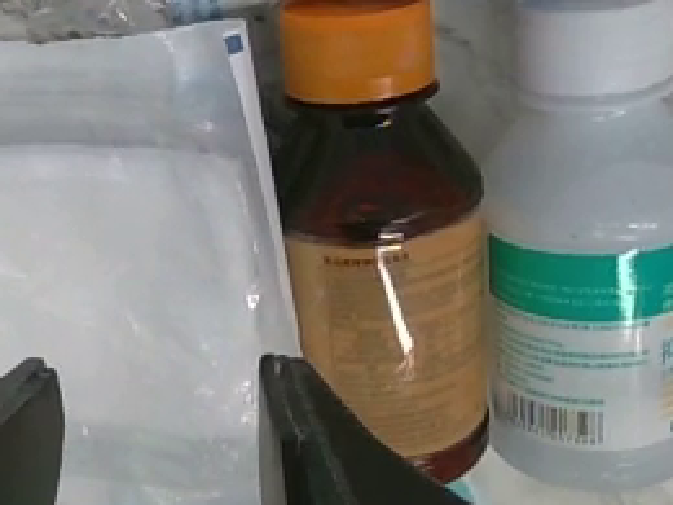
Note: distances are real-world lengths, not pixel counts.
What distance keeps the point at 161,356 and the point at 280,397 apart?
101 mm

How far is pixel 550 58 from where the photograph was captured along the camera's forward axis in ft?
0.631

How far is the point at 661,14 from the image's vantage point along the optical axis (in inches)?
7.46

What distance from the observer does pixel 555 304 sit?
0.203m

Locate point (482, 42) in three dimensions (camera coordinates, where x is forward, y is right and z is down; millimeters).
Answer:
(223, 31, -45)

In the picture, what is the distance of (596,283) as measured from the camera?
0.653 feet

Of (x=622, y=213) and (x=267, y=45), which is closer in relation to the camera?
(x=622, y=213)

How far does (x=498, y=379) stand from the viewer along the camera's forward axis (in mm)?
221

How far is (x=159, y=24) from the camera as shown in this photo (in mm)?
212

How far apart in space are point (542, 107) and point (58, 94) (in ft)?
0.321

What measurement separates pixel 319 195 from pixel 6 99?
7.2cm

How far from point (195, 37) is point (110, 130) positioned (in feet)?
0.091

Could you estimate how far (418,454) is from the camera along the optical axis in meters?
0.209

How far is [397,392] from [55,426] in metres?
0.080

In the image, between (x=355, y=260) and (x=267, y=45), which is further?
(x=267, y=45)

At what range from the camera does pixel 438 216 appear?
192 millimetres

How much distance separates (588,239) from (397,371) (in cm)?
4.4

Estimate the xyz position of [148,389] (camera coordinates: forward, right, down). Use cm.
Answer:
(22.3, -4.2, 3.1)

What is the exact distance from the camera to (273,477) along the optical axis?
0.416ft

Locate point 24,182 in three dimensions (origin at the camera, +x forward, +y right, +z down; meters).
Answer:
(0.205, -0.065, -0.015)
